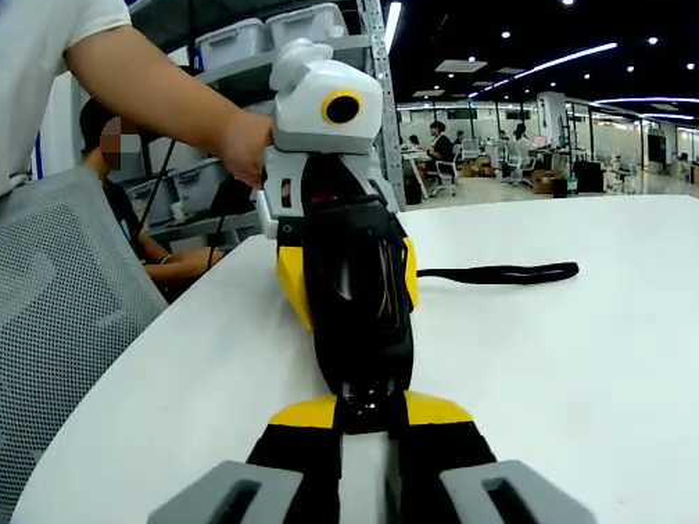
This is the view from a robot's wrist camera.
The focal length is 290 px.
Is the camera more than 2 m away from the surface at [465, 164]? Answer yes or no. Yes
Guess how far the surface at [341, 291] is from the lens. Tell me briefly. The depth is 0.12 m.
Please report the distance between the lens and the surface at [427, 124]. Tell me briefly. 4.91 m, roughly.
